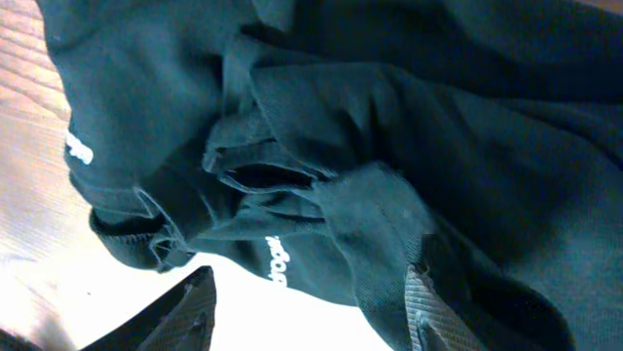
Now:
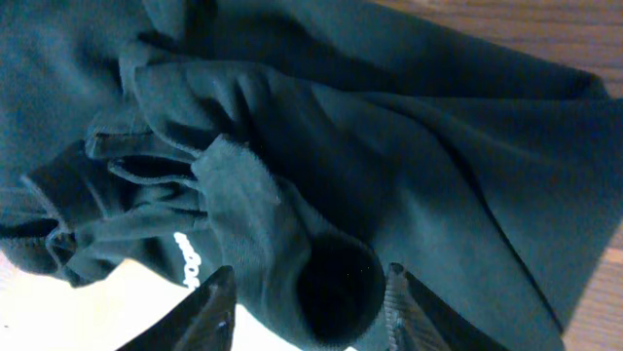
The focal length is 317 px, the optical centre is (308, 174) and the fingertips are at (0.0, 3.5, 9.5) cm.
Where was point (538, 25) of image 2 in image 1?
out of view
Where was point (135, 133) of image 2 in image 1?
[251, 144]
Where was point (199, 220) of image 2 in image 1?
[302, 226]
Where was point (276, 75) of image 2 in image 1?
[411, 79]
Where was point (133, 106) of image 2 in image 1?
[255, 119]
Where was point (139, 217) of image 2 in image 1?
[238, 221]
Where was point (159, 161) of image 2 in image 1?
[267, 168]
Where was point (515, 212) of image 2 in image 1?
out of view
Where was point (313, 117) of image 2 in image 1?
[455, 124]
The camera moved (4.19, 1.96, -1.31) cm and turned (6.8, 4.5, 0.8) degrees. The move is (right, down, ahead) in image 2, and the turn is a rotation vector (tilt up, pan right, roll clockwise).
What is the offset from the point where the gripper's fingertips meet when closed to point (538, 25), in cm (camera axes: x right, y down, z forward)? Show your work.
Same point in image 1: out of view, so can't triangulate
Estimated depth ≈ 12.9 cm
Right of the camera = (x − centre x) × depth / focal length = (538 − 308) × 12.9 / 317 = 9.4 cm
Down from the camera = (y − centre y) × depth / focal length = (25 − 174) × 12.9 / 317 = -6.1 cm
From the fingertips = (right, down, depth) − fingertips = (9.4, -6.1, 12.9) − (0.0, 3.5, 9.5) = (9.4, -9.6, 3.4) cm
If I closed now, would that point be between the fingertips? no
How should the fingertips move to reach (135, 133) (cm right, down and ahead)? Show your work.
Same point in image 1: (251, 144)
Lens distortion: small
Without the rotation = (251, 144) rotated by (-6.8, -4.5, -0.8) degrees = (225, 183)
Shift in x = 225 − 135 = 90 px
Pixels from centre = 225 − 308 = -83 px
Depth = (focal length × move right − pixels from centre × move ahead) / shift = (317 × 4.19 − (-83) × (-1.31)) / 90 = (1328.23 − 108.73) / 90 = 1219.5 / 90 = 13.6 cm
Right of the camera = (x − centre x) × depth / focal length = (135 − 308) × 13.6 / 317 = -7.4 cm
Down from the camera = (y − centre y) × depth / focal length = (133 − 174) × 13.6 / 317 = -1.8 cm
From the fingertips = (right, down, depth) − fingertips = (-7.4, -1.8, 13.6) − (0.0, 3.5, 9.5) = (-7.4, -5.3, 4.1) cm
If I closed now, would that point be between the fingertips? no
